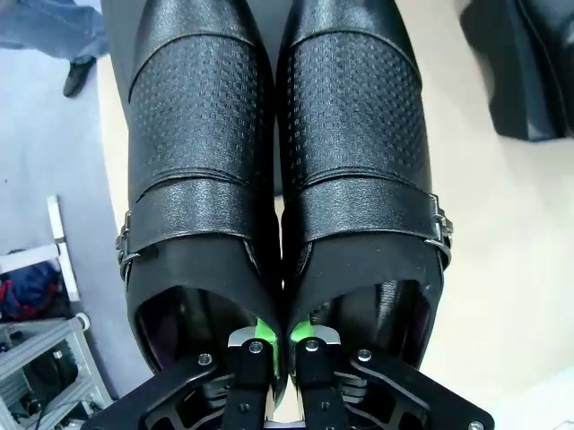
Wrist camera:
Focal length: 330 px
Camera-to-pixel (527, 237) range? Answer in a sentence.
From where the picture was taken, pixel (527, 237) is about 0.345 m away.
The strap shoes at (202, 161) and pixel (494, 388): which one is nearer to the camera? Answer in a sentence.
Depth-wise, of the strap shoes at (202, 161) and pixel (494, 388), the nearer is the strap shoes at (202, 161).
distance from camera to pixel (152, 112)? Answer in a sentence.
Along the camera's viewing axis, pixel (152, 112) is 0.123 m out.
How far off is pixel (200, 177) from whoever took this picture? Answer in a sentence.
The distance from the camera to pixel (200, 177) comes out to 0.114 m.
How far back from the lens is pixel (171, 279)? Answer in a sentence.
The range from the camera to pixel (171, 279) is 0.104 m.
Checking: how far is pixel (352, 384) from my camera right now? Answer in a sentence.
Relative to the camera, pixel (352, 384) sits at a depth of 0.098 m.
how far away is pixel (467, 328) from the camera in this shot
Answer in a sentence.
The picture puts pixel (467, 328) at a depth of 0.357 m.
